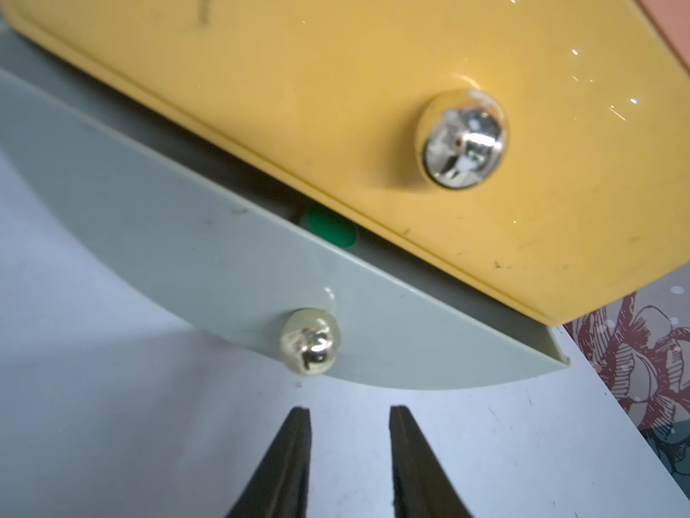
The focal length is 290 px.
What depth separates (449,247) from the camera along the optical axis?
0.088 meters

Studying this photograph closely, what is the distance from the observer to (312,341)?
85 mm

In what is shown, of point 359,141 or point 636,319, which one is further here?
point 636,319

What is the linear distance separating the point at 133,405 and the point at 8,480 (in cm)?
3.4

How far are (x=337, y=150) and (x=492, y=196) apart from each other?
43mm

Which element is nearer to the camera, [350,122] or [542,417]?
[350,122]

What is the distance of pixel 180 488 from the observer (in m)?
0.114

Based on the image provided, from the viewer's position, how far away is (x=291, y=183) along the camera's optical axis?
0.076 meters

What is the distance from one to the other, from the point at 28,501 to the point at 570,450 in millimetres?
345

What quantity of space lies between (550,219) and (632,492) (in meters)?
0.346

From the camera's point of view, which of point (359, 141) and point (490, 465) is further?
point (490, 465)

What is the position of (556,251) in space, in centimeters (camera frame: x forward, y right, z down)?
(9.0, 6.7, -0.2)

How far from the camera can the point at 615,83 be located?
60 millimetres

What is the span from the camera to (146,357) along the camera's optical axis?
13.1 cm

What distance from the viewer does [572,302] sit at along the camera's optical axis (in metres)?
0.108

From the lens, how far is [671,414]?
0.371 m

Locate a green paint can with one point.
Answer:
(330, 226)

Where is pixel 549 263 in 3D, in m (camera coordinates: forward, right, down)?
(0.094, 0.067, 0.001)
